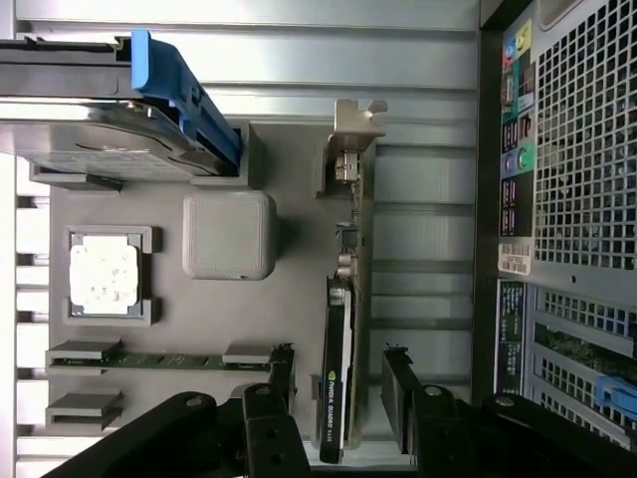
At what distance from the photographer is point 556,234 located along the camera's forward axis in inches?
7.65

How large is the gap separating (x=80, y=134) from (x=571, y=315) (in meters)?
0.244

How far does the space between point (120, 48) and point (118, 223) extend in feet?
0.569

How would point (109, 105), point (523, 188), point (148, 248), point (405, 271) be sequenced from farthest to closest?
point (405, 271) > point (148, 248) > point (523, 188) > point (109, 105)

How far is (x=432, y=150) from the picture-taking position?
27.2cm

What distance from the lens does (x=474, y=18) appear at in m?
0.268

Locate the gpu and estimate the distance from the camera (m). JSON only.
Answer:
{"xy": [337, 399], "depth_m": 0.192}

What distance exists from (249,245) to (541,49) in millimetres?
196

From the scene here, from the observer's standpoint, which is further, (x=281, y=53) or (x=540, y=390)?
(x=281, y=53)

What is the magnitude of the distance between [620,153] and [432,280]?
140 millimetres

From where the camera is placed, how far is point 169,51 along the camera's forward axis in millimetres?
112

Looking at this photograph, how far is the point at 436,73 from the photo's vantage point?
27.0cm

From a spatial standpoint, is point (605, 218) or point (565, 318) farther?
point (565, 318)

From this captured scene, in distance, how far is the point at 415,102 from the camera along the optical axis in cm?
27.1

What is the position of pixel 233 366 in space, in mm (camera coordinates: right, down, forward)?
(-53, 77, 245)

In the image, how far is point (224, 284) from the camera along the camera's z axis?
26.6 cm

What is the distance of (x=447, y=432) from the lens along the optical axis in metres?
0.084

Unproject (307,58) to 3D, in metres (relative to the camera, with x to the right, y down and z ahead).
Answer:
(-0.007, -0.129, 0.270)
